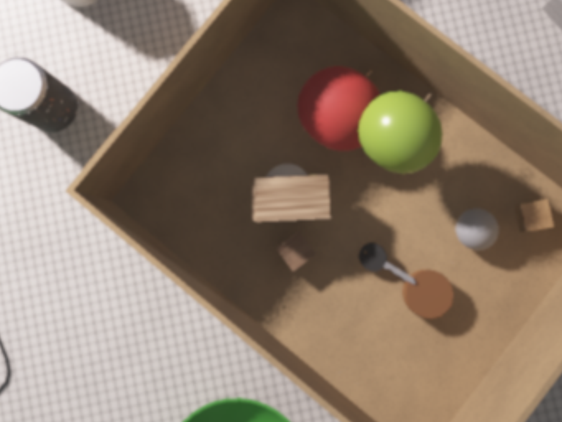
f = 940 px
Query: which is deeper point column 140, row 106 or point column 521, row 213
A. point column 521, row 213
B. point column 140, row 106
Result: A.
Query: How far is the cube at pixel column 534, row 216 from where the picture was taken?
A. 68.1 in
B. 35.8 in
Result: B.
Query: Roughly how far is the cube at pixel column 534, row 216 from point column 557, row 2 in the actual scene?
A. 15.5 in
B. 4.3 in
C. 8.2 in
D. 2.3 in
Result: C.
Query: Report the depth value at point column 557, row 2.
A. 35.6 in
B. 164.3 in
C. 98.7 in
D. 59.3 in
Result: A.
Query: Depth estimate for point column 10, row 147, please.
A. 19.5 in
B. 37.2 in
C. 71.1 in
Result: B.
